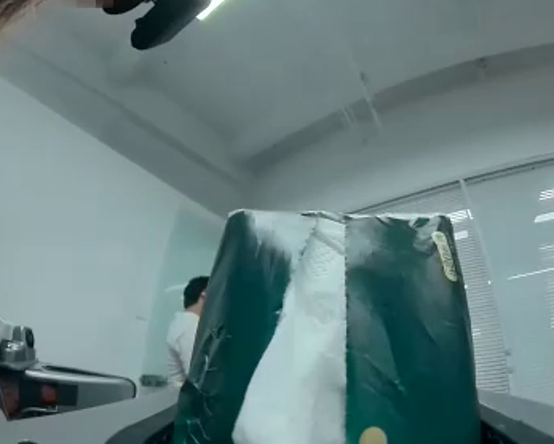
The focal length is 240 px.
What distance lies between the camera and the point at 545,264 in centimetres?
83.4

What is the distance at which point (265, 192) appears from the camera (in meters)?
2.80

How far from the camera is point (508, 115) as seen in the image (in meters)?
1.39

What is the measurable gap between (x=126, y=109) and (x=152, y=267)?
140.5 centimetres

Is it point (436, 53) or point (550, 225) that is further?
point (436, 53)

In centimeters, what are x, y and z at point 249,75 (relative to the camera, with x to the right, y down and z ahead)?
(-28.3, -133.8, 214.1)

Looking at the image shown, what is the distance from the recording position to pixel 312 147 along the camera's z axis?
2.70 meters

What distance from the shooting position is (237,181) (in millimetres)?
2816

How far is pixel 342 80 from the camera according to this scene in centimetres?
202.2

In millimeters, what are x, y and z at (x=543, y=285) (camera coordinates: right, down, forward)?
(1446, 289, 795)

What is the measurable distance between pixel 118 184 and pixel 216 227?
0.88 meters

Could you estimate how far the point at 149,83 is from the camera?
218.0cm

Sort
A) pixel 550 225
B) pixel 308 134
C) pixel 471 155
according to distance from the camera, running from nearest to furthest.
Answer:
pixel 550 225, pixel 471 155, pixel 308 134

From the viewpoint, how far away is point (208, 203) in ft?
8.09

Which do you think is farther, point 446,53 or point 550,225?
point 446,53

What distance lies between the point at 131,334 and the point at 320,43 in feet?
8.32

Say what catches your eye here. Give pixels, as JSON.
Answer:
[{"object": "packet", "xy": [417, 382]}]

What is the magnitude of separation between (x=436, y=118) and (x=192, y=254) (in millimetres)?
2410
